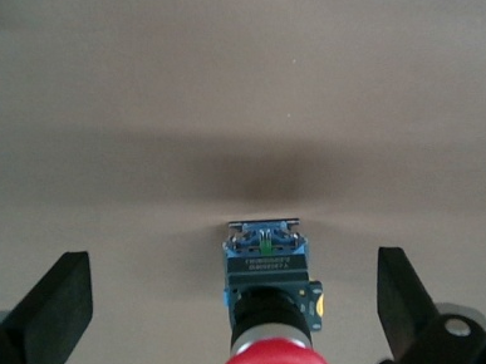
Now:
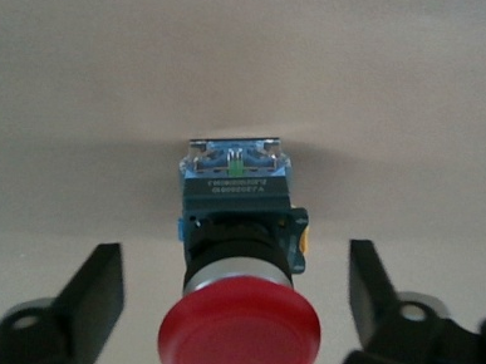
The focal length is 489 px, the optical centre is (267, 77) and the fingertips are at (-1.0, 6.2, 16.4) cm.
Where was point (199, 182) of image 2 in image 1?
[238, 261]
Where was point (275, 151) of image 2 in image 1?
[296, 230]
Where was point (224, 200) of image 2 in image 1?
[258, 275]
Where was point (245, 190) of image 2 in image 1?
[274, 266]
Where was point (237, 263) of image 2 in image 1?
[269, 329]
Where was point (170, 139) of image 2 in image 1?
[213, 221]
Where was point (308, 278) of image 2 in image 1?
[323, 336]
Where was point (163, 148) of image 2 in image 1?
[208, 229]
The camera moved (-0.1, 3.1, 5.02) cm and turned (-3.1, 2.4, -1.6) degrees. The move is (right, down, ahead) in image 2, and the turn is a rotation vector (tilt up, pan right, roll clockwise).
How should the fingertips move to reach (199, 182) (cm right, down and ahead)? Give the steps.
Match in image 1: (238, 261)
Lens distortion: small
Without the rotation = (238, 261) rotated by (3.1, -2.4, 1.6) degrees = (213, 231)
Disparity in y = 231 - 182 = 49 px
Pixels from centre = 231 - 77 = 154 px
Depth = (focal length * move down - pixels from centre * move ahead) / disparity = (489 * 3.1 - 154 * 5.02) / 49 = (1515.9 - 773.08) / 49 = 742.82 / 49 = 15.2 cm
Right of the camera = (x - centre x) * depth / focal length = (199 - 267) * 15.2 / 489 = -2.1 cm
Down from the camera = (y - centre y) * depth / focal length = (182 - 77) * 15.2 / 489 = 3.3 cm
Offset = (right, down, depth) - fingertips = (-2.1, 3.3, 15.2) - (-1.0, 6.2, 16.4) = (-1.1, -2.9, -1.2) cm
Between the fingers? no
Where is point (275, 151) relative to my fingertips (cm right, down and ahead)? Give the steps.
Match in image 1: (296, 230)
Lens distortion: small
Without the rotation = (296, 230) rotated by (3.1, -2.4, 1.6) degrees = (271, 202)
Disparity in y = 202 - 151 = 51 px
Pixels from centre = 202 - 77 = 125 px
Depth = (focal length * move down - pixels from centre * move ahead) / disparity = (489 * 3.1 - 125 * 5.02) / 51 = (1515.9 - 627.5) / 51 = 888.4 / 51 = 17.4 cm
Right of the camera = (x - centre x) * depth / focal length = (275 - 267) * 17.4 / 489 = 0.3 cm
Down from the camera = (y - centre y) * depth / focal length = (151 - 77) * 17.4 / 489 = 2.6 cm
Offset = (right, down, depth) - fingertips = (0.3, 2.6, 17.4) - (-1.0, 6.2, 16.4) = (1.3, -3.6, 1.0) cm
Between the fingers? no
